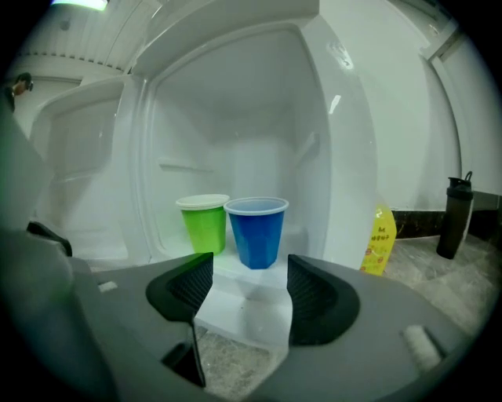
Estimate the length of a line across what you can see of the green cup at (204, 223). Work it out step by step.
Actual size ≈ 5.6 cm
Edge pixels: (183, 221), (225, 225)
Size in the image = √((225 - 183)² + (225 - 221)²) = 42 px
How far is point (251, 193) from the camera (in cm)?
25.7
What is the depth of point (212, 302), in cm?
10.9
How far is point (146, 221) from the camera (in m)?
0.151
